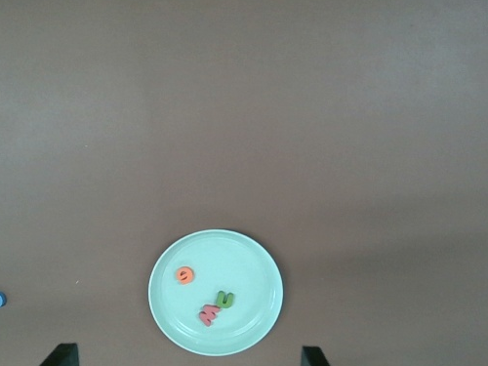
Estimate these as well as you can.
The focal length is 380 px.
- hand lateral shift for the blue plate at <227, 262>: Right: 2.9 centimeters
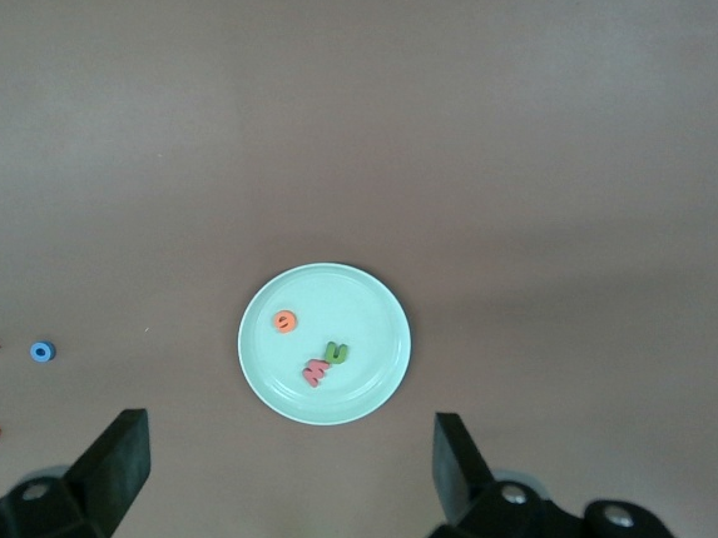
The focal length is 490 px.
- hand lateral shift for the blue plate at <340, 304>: Right: 2.9 centimeters
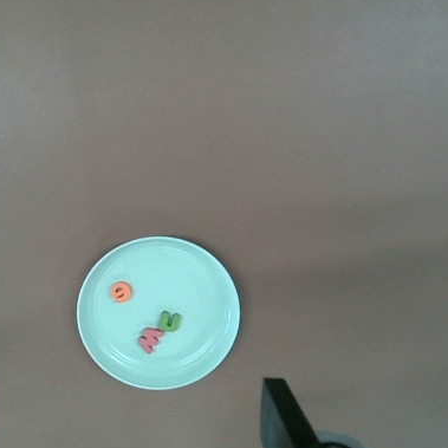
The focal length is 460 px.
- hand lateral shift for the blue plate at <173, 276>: Right: 2.9 centimeters
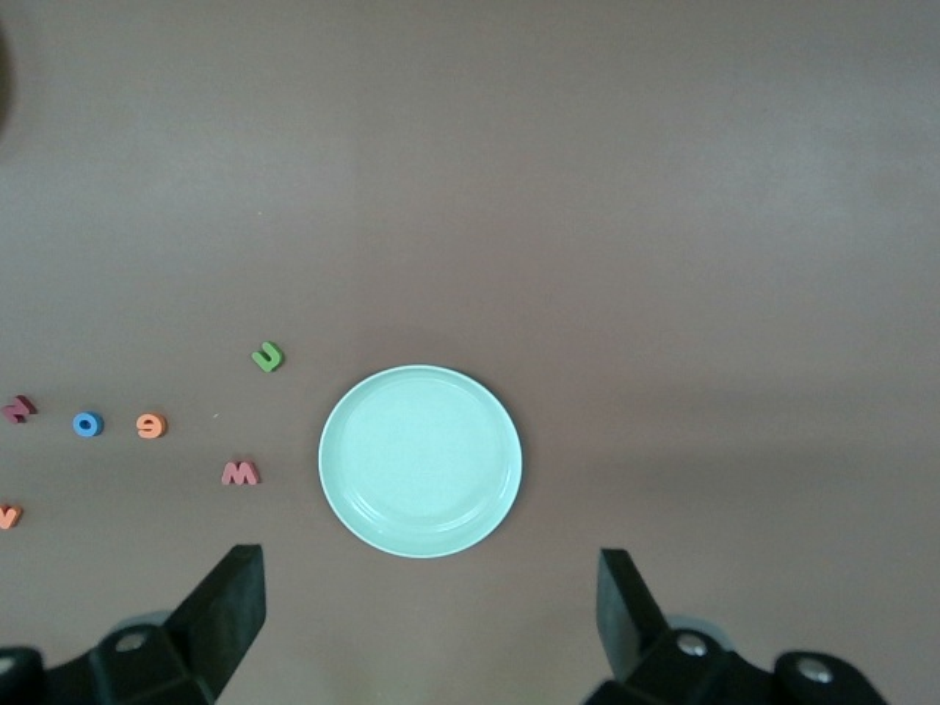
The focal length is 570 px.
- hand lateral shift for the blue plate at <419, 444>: Left: 4.0 centimeters
